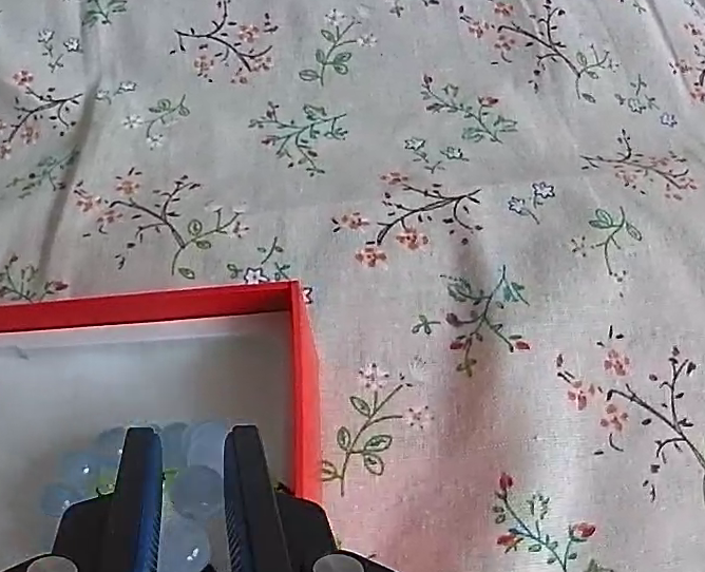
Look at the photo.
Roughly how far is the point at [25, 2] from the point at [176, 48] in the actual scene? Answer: approx. 10.2 cm
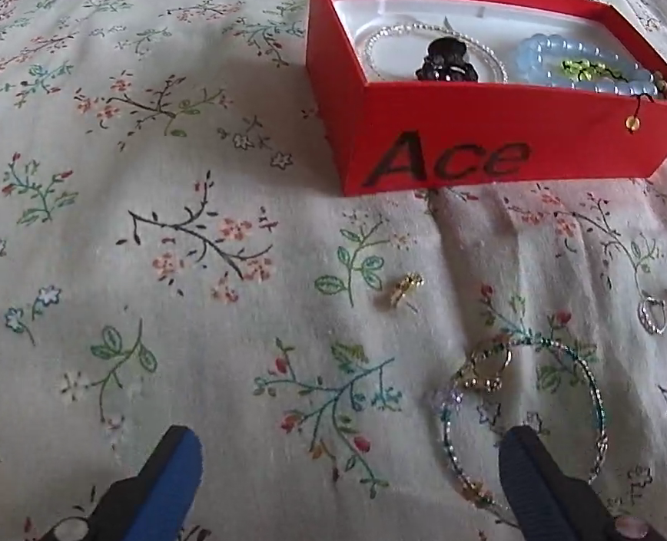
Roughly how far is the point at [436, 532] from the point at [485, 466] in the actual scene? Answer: approx. 2.8 cm
